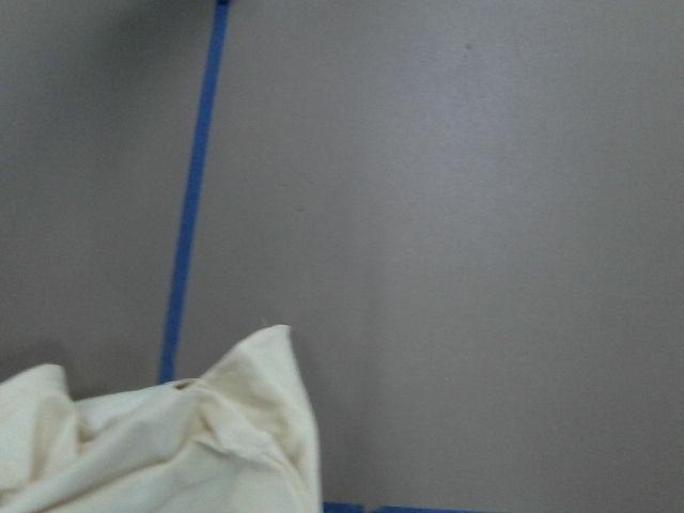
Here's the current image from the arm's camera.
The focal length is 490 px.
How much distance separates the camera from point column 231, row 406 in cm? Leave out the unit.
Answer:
28.1
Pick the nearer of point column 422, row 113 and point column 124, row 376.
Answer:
point column 124, row 376
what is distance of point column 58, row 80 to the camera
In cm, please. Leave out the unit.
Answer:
35.1
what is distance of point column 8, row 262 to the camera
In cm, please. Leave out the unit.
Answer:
32.1
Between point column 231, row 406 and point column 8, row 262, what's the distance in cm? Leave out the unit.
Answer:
17.9
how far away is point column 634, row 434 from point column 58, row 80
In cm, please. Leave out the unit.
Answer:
45.7
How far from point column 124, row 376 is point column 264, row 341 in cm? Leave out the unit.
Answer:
9.3
